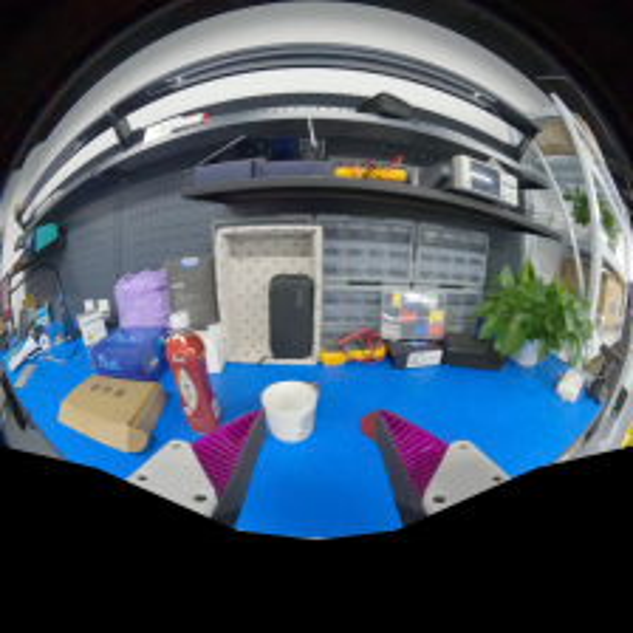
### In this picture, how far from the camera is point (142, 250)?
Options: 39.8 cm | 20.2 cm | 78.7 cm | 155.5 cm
78.7 cm

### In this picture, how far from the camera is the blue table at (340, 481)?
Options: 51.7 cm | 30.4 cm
30.4 cm

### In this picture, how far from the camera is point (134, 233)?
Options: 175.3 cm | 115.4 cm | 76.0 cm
76.0 cm

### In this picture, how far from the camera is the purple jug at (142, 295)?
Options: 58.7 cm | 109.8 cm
58.7 cm

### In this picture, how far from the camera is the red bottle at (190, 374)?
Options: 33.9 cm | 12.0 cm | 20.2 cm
33.9 cm

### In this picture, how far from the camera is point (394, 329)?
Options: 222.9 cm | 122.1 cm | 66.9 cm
66.9 cm

